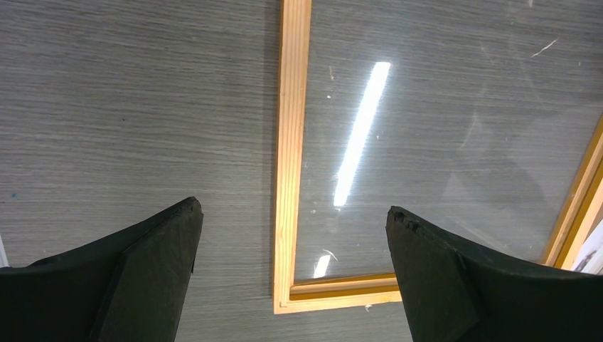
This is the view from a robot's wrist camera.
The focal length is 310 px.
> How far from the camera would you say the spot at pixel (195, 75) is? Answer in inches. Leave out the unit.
8.6
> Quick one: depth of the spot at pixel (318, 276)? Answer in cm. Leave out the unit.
30.5
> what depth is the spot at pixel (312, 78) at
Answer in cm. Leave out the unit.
23.3
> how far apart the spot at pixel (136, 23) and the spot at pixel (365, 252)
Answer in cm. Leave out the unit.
26.9
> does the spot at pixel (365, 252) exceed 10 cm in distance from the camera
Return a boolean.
True
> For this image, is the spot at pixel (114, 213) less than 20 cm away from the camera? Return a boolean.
False
